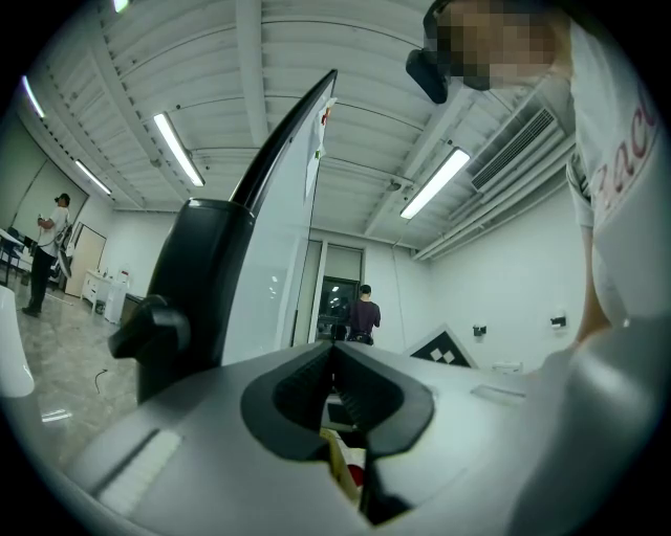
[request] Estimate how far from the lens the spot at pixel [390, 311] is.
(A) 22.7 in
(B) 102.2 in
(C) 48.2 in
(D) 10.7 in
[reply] (B)
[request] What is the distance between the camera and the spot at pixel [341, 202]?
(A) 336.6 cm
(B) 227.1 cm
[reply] (B)
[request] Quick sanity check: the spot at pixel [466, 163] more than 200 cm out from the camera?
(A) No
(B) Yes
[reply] (A)
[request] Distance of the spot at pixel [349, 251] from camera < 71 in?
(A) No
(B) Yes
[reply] (A)
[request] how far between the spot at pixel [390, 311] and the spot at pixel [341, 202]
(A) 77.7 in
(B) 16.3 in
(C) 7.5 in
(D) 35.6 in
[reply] (A)
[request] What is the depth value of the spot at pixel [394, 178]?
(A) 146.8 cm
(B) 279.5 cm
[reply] (A)
